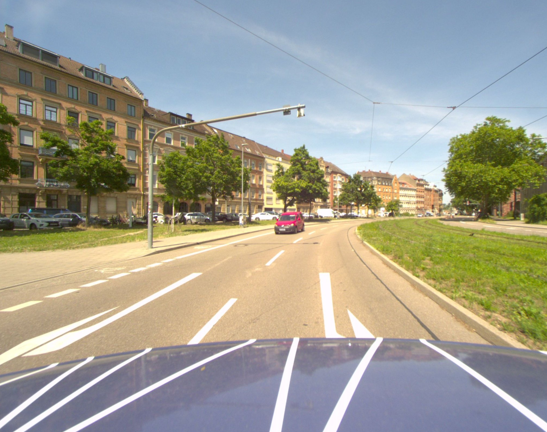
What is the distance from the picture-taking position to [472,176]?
34.6 meters

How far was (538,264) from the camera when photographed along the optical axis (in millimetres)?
6429

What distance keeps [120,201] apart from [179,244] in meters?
28.3

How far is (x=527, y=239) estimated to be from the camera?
450 inches

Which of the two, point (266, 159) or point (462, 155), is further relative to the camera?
point (266, 159)

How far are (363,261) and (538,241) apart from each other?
10.2 meters

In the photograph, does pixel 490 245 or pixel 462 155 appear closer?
pixel 490 245

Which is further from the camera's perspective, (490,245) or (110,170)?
(110,170)

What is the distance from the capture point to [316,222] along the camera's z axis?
39364mm

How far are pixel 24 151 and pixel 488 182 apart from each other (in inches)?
2330

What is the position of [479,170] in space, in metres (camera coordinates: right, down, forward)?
(30.80, -6.76, 33.66)

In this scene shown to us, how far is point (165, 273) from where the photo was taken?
7734mm

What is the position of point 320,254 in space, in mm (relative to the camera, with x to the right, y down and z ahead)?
(1954, 1537, 9789)

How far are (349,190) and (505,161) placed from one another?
95.5 feet

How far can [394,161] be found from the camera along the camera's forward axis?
1860 cm

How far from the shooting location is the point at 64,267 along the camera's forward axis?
8699 mm

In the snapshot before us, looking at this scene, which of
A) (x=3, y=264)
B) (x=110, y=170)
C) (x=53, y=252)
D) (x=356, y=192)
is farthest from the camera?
(x=356, y=192)

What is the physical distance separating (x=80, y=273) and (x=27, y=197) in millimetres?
36169

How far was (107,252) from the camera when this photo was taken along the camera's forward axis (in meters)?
11.2

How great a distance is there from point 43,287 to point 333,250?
919 cm

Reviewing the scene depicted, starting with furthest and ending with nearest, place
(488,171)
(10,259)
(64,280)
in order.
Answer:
(488,171)
(10,259)
(64,280)

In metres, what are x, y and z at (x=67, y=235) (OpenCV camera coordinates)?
(-13.17, 1.29, 17.41)

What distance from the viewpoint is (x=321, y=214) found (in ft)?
178
